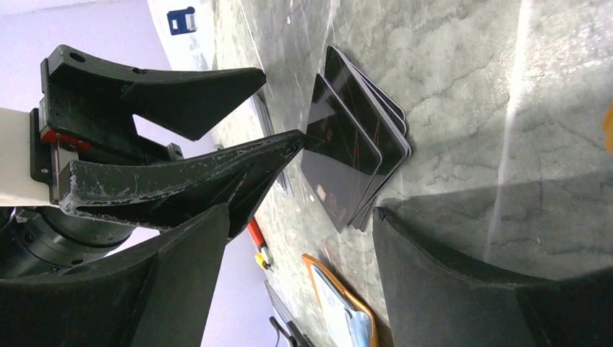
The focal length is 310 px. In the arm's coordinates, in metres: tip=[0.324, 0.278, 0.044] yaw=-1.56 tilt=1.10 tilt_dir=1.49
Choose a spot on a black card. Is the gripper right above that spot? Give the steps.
Black card: pixel (341, 155)
Going straight down, the gripper lands at: (355, 189)
Error right in the image ~ -0.014 m
Error up in the image ~ 0.012 m
Image right, in the arm's axes = (cos(yaw), sin(yaw)) = (cos(-1.56), sin(-1.56)) = (0.011, -1.000)
Image up, in the arm's axes = (-sin(yaw), cos(yaw)) = (1.000, 0.011)
Move = error right * image right + error up * image up = -0.014 * (0.011, -1.000) + 0.012 * (1.000, 0.011) = (0.012, 0.014) m
New position = tip + move = (0.324, 0.278) + (0.012, 0.014) = (0.336, 0.292) m
Length of the move = sqrt(0.012**2 + 0.014**2) = 0.018 m
Lined up (within 0.02 m)? 0.018 < 0.02, so yes
